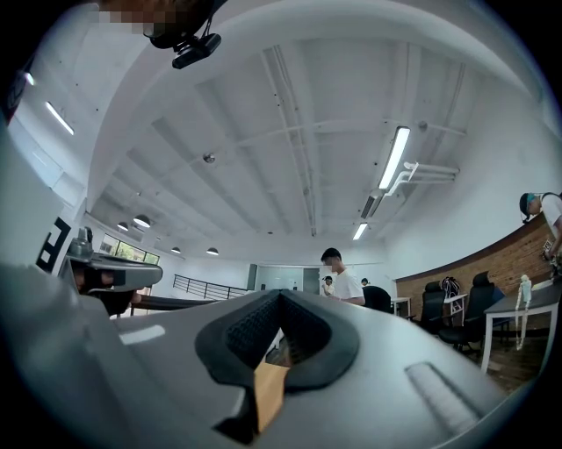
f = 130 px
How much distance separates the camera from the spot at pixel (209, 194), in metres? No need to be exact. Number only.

3.42

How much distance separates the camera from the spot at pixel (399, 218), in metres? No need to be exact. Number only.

3.03

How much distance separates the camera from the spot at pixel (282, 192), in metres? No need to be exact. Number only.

3.25

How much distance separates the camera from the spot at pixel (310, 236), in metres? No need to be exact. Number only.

5.16

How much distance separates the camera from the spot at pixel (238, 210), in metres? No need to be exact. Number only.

4.09

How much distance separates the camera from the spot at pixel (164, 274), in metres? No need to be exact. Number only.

5.13

